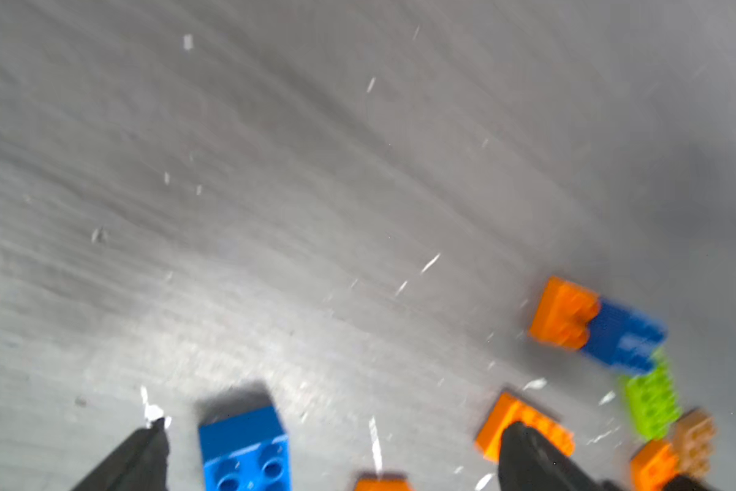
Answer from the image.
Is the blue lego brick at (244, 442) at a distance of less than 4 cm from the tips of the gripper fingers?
Nope.
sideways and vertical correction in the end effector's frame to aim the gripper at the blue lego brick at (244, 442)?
Left 2.9 cm and down 4.8 cm.
